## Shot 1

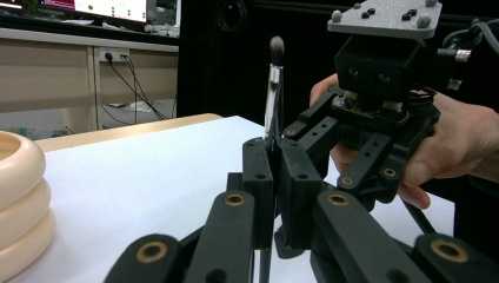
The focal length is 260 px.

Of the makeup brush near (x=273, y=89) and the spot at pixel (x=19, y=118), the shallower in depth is the makeup brush near (x=273, y=89).
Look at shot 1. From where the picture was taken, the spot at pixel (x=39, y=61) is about 1270 millimetres away.
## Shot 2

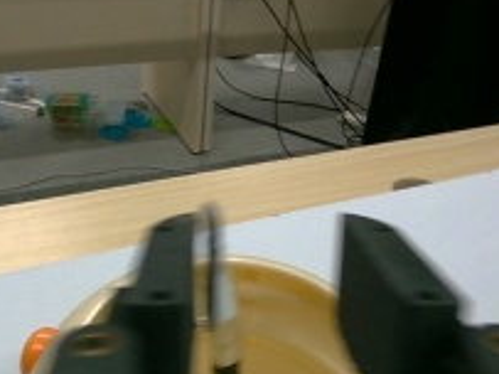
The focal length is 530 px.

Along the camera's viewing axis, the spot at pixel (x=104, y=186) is 1546 millimetres out.
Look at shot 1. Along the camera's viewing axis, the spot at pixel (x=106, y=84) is 1562 millimetres out.
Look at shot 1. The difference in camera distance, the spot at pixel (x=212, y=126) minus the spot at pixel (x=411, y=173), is 452 millimetres.
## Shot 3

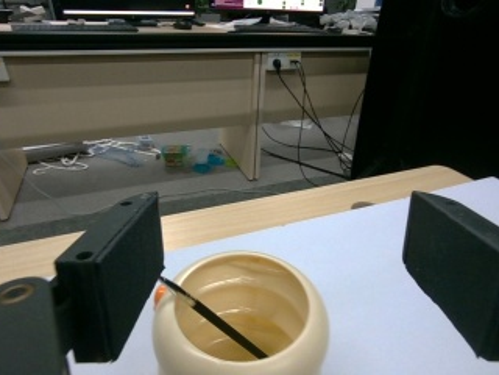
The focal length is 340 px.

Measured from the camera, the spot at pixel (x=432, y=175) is 603 millimetres away.
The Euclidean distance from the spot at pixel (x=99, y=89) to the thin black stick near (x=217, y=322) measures 1369 millimetres.
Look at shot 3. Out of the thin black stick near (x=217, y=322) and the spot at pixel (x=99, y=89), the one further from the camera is the spot at pixel (x=99, y=89).
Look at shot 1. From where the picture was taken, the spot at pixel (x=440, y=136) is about 164 millimetres away.
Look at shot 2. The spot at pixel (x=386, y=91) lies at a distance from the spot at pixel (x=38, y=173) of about 1024 millimetres.
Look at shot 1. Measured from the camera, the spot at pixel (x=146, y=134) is 495 millimetres away.
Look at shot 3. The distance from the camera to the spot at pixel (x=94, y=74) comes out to 1321 millimetres.
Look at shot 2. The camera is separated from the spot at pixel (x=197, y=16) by 1552 millimetres.
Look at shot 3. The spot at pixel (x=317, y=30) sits 1347 millimetres from the camera.
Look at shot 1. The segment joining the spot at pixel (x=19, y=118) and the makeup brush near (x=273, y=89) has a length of 2298 millimetres.
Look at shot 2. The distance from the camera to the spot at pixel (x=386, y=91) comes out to 1418 millimetres.
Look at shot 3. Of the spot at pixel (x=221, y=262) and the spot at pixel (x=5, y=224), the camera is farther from the spot at pixel (x=5, y=224).
